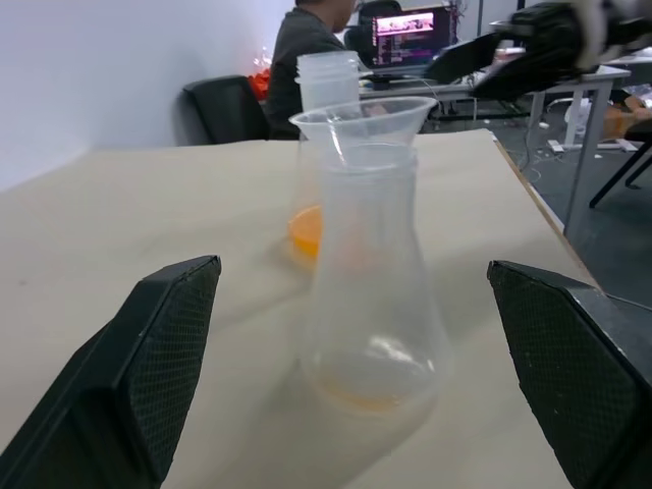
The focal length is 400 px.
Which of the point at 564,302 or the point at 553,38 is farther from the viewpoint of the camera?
the point at 553,38

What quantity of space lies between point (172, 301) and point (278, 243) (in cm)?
30.8

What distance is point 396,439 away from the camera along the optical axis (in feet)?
0.627

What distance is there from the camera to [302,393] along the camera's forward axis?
21.8 cm

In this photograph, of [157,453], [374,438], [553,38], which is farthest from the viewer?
[553,38]

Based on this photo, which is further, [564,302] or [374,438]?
[374,438]

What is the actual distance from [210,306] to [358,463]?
129mm

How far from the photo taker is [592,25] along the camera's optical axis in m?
0.268

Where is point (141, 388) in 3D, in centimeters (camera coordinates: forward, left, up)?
(6.0, 2.8, -2.2)

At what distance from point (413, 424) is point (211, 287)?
146 mm

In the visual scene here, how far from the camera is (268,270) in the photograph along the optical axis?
0.338m

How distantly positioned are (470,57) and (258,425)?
30.6 centimetres

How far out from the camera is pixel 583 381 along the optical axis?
6.6 centimetres

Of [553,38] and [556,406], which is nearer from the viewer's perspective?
[556,406]

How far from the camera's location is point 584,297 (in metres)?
0.071

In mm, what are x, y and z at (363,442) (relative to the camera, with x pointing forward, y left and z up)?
(191, -18, -94)

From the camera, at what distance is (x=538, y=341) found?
79mm

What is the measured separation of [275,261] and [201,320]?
26.5cm

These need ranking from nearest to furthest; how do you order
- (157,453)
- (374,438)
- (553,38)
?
1. (157,453)
2. (374,438)
3. (553,38)

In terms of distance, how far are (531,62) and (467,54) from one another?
4.9 centimetres

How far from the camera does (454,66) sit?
319 millimetres

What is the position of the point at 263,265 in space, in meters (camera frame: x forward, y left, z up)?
(0.347, 0.054, -0.016)

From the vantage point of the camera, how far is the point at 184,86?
95.0cm
